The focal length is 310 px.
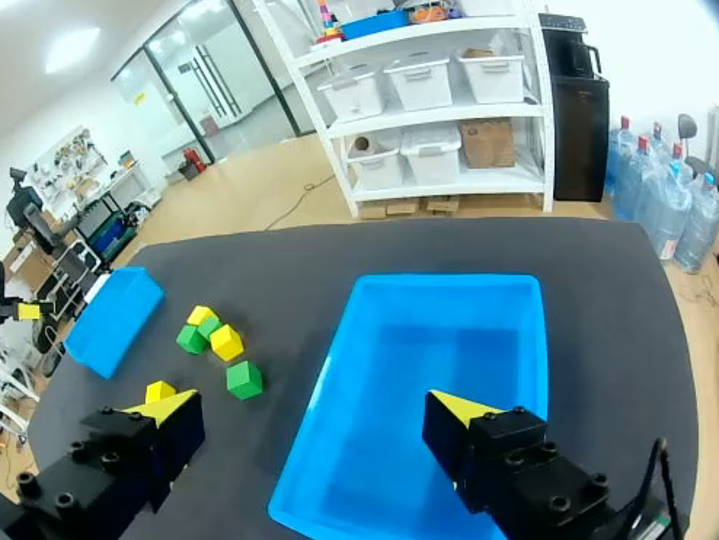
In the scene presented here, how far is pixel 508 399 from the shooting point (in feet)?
0.767

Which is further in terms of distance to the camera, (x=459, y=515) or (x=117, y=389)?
(x=117, y=389)

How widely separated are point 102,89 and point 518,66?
209.73 inches

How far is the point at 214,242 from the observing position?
0.613m

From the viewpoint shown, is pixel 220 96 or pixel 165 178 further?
pixel 165 178

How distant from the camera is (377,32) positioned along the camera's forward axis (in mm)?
1050

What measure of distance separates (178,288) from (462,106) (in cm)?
127.5

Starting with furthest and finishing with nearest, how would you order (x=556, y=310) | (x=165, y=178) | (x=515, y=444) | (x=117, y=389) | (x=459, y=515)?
(x=165, y=178) → (x=117, y=389) → (x=556, y=310) → (x=459, y=515) → (x=515, y=444)

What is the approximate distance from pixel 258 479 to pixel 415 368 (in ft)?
0.634

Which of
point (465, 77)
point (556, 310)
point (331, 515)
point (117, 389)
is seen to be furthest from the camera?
point (465, 77)

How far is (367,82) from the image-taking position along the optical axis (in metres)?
1.217

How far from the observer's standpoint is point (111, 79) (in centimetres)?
293.3

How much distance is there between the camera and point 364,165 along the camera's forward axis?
4.991 feet

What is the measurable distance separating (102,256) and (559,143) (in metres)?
4.972

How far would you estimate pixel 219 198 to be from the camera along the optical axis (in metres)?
2.855

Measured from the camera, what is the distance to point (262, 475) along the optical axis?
243 mm

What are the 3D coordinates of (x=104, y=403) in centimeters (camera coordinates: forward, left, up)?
(36.6, 44.8, -23.5)

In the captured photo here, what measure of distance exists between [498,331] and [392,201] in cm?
153.3

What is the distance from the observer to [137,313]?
46.7 centimetres

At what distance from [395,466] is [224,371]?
247mm

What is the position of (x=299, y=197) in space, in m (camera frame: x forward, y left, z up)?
(2.219, 0.440, 0.546)

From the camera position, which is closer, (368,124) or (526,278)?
(526,278)

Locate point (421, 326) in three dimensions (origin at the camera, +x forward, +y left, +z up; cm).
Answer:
(31.6, -6.6, -5.9)
